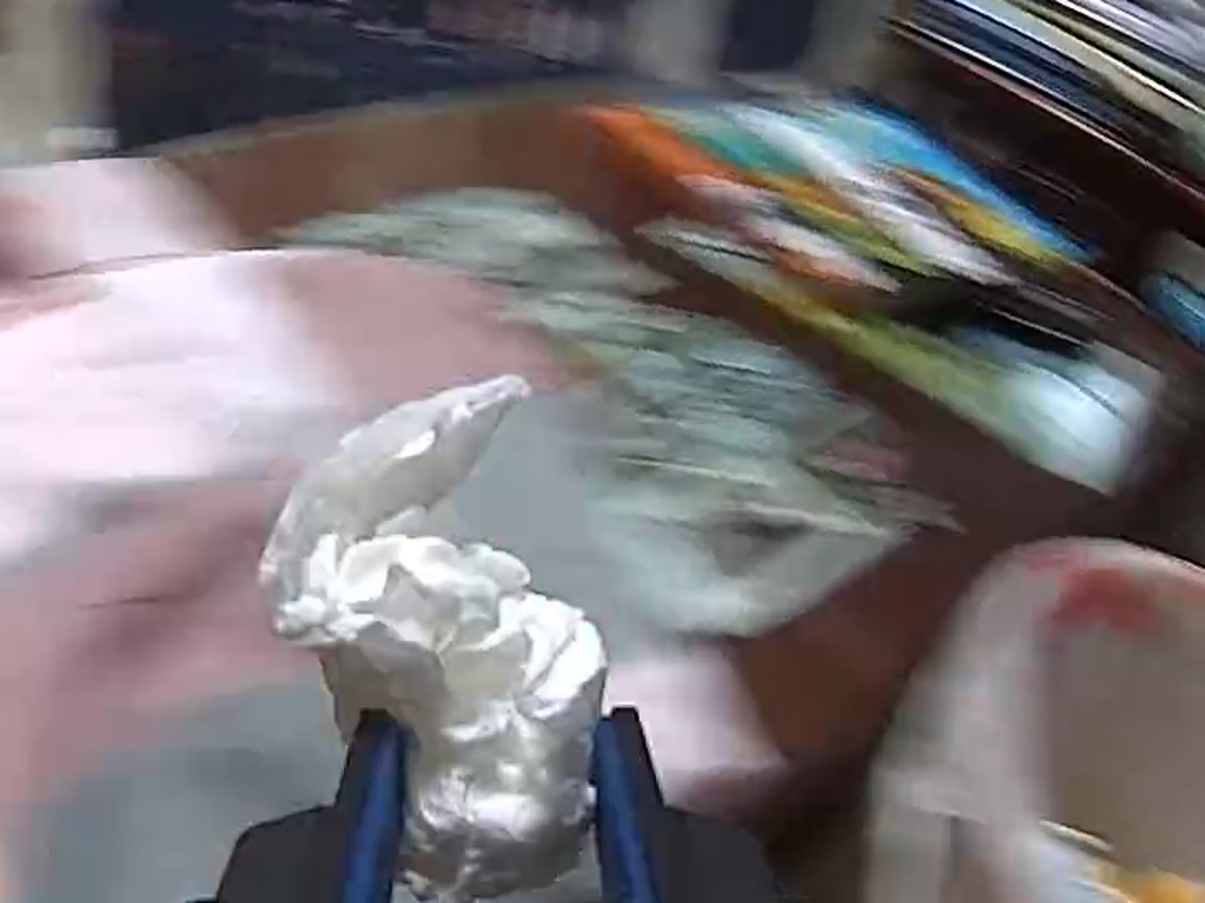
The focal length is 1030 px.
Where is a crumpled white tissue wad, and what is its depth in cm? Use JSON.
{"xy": [456, 696], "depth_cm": 11.5}
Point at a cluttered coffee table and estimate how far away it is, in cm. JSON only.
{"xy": [134, 446], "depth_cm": 40.3}
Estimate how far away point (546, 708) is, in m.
0.115
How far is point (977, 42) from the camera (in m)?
0.876
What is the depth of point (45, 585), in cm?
34.2
